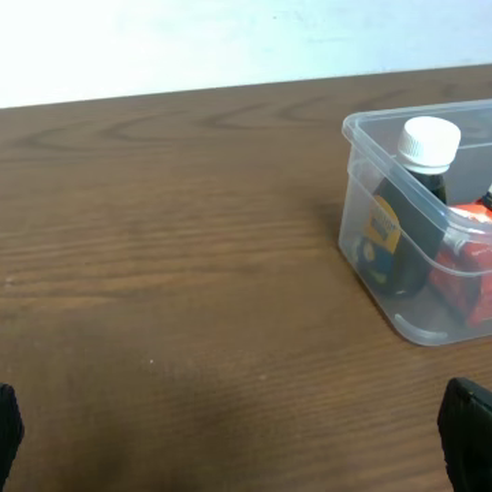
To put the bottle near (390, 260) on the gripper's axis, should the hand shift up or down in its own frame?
Down
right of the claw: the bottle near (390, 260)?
Yes
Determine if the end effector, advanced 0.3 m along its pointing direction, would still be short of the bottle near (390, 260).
No
